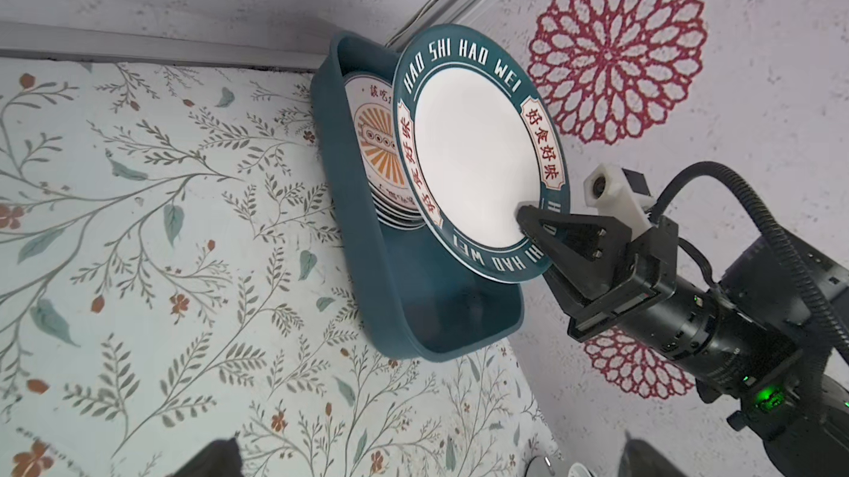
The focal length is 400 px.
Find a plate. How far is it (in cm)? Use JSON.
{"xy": [484, 162], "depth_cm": 31.0}
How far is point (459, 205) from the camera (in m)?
0.281
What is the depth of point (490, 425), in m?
0.515
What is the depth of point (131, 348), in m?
0.266
